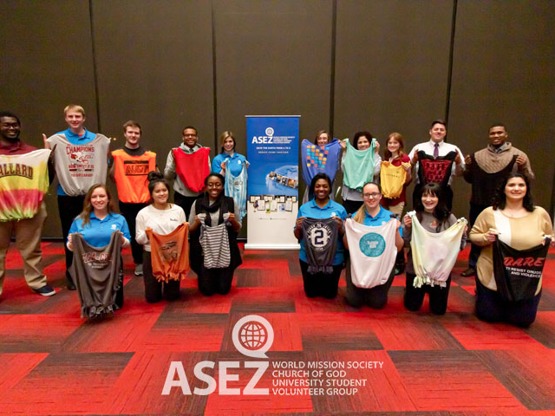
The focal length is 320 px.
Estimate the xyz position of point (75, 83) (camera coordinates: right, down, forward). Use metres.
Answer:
(-3.21, -1.98, 5.04)

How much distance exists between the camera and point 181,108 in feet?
16.8

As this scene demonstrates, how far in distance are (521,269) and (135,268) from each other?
3851mm

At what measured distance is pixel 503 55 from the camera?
5.04 m

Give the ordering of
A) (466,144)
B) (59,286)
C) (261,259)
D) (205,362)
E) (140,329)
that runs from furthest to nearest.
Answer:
(466,144) > (261,259) > (59,286) > (140,329) > (205,362)

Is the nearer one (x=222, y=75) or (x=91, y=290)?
(x=91, y=290)

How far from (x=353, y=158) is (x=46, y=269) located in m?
4.05

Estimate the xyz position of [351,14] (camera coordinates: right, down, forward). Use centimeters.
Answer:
(113, -297, 492)

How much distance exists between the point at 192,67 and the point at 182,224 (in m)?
3.29

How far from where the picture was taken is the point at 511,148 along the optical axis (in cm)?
352

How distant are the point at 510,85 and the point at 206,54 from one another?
189 inches

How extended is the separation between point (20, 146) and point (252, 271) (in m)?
2.64

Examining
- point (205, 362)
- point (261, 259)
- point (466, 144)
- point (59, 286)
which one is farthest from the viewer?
point (466, 144)

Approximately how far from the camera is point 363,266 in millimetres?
2745

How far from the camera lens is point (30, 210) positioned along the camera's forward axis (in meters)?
2.83

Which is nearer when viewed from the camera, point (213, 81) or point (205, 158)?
point (205, 158)

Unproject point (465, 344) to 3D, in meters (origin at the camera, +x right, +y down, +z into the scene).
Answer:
(1.34, 0.98, 2.31)

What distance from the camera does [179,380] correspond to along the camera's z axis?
1.89 meters

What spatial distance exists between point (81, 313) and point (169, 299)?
2.38 ft

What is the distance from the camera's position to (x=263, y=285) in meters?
3.43

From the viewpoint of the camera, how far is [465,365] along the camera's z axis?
6.77 feet

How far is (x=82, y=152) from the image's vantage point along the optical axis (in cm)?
319

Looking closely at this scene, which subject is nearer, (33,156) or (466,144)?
(33,156)
